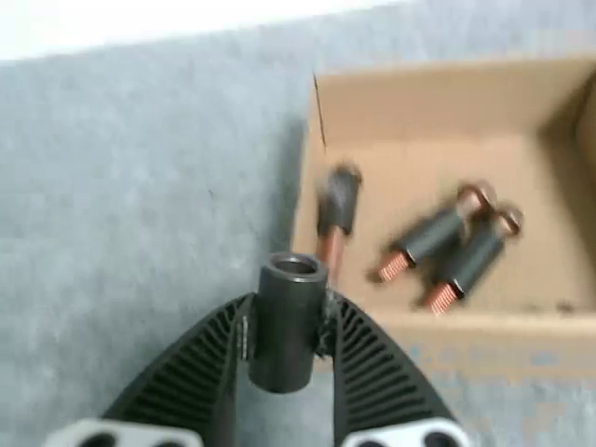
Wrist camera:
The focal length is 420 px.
Question: width of the dark metal sleeve located at 289,302?
A. 0.7 inches
B. 0.3 inches
Answer: A

Question: Give me the range from the camera to the dark metal sleeve located at 289,302.
A. 7.5 inches
B. 2.6 inches
C. 4.5 inches
Answer: C

Question: how long is the thing, the dark metal sleeve located at 289,302
A. 1.6 inches
B. 0.8 inches
Answer: A

Question: If I'm looking through this camera, how far away is the cardboard box located at 423,129?
A. 9.9 inches
B. 5.0 inches
Answer: A

